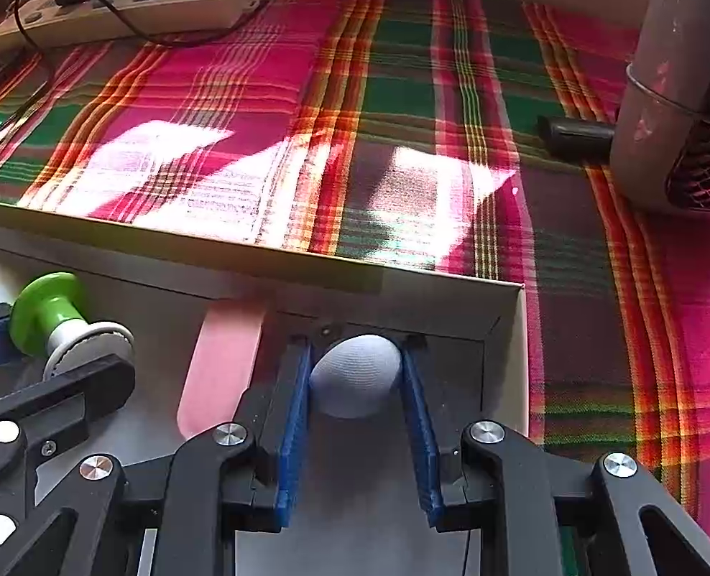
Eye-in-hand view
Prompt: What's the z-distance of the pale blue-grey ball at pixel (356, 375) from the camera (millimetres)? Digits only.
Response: 107

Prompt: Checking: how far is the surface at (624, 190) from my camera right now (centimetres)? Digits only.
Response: 16.9

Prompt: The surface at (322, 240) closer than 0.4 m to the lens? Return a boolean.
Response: True

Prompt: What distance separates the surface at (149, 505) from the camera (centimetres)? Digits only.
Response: 6.7

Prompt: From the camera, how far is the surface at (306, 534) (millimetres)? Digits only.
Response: 109

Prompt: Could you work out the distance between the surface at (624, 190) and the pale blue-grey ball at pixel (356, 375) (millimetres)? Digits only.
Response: 149

